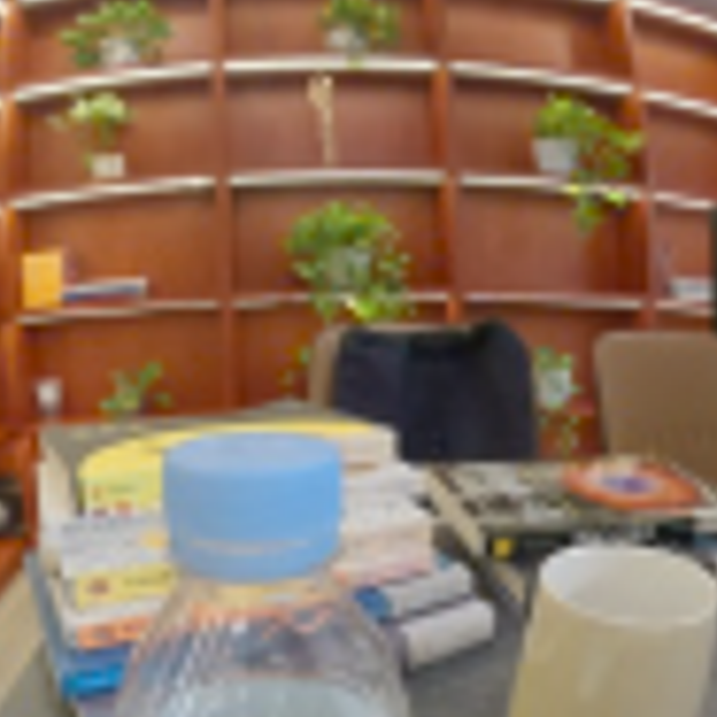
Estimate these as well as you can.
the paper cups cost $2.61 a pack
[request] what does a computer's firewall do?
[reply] filters network traffic to block unwanted connections
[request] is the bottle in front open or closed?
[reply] closed, the cap is on
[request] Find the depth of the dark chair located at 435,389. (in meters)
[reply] 1.1 metres
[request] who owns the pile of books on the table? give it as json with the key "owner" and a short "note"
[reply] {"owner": null, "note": "can't tell from the photo"}
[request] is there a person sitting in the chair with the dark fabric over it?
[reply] no, it's empty
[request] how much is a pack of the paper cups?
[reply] a pack of the paper cups costs $2.61.
